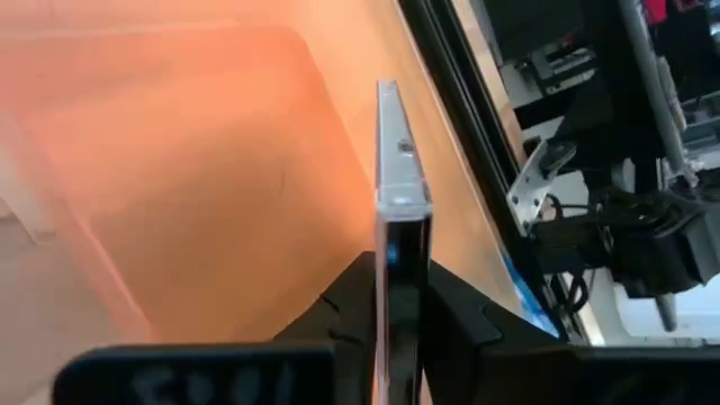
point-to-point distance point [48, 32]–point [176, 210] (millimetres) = 91
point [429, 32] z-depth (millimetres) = 380
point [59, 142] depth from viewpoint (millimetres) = 148
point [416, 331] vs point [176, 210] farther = point [176, 210]
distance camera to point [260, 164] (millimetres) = 213
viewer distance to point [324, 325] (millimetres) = 64
